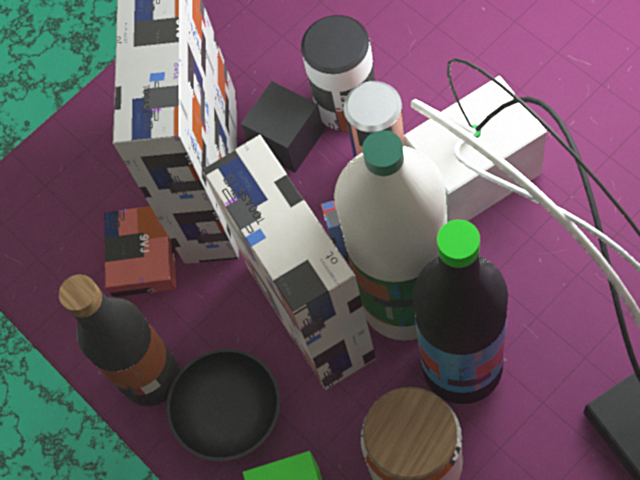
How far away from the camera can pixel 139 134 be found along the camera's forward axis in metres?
0.951

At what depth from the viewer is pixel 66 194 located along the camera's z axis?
123.6 cm

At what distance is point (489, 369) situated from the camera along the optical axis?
102.2 cm

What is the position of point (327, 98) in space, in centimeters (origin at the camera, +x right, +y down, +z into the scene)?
(0.7, -14.0, 116.5)

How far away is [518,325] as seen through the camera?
112.1 centimetres

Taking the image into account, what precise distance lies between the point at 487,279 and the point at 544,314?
0.779 feet

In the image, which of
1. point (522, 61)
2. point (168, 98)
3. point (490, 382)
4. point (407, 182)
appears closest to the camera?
point (407, 182)

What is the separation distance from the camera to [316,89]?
3.814 feet

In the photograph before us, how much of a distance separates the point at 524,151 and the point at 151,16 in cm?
36.7

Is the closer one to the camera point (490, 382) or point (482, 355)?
point (482, 355)

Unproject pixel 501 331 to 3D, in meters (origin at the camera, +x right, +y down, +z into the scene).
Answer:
(0.148, 0.074, 0.961)

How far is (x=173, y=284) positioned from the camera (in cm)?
116.7

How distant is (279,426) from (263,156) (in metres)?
0.278

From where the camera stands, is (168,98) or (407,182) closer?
(407,182)

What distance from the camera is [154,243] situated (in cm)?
117.0

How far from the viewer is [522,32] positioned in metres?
1.248

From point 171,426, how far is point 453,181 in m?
0.345

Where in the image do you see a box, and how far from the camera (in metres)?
(137, 253), 1.168 metres
